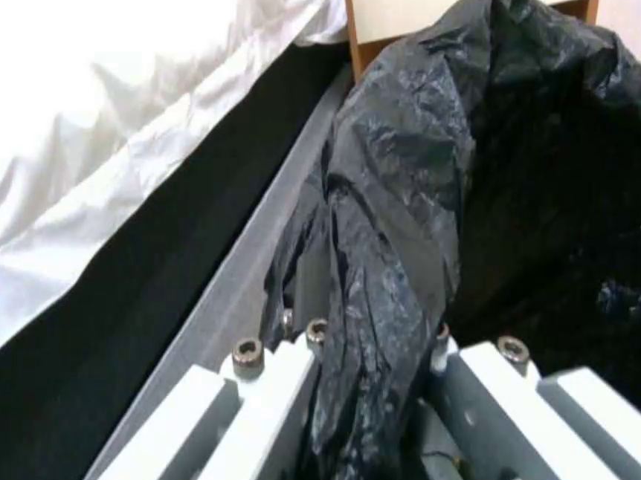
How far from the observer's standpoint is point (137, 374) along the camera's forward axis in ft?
1.166

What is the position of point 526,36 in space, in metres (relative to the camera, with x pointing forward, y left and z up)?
(0.143, -0.082, 0.060)

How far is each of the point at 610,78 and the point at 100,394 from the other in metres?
0.390

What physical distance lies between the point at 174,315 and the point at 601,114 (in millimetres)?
390

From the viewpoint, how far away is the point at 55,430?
0.928 feet

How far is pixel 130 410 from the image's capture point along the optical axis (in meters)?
0.347

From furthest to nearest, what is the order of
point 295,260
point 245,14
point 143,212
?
1. point 245,14
2. point 143,212
3. point 295,260

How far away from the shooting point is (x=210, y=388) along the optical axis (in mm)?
82

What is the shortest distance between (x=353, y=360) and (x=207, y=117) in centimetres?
33.9

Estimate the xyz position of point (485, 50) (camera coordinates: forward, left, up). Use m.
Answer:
(0.133, -0.061, 0.052)

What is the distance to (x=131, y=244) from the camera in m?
0.343

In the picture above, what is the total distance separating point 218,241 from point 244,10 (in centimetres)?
21.3

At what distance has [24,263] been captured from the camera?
218 millimetres

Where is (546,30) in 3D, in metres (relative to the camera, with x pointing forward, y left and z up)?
(0.144, -0.090, 0.063)

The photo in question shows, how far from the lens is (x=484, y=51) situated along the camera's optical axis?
13.2 centimetres

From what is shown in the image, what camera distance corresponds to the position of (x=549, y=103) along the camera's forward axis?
0.510 ft

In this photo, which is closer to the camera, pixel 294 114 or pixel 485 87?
pixel 485 87

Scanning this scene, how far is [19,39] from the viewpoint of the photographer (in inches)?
8.31

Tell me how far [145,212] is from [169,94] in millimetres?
91

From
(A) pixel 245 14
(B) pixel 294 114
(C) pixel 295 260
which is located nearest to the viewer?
(C) pixel 295 260

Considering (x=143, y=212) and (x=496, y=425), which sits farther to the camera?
(x=143, y=212)

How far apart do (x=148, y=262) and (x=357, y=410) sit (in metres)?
0.331

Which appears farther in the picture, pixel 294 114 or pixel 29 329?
pixel 294 114
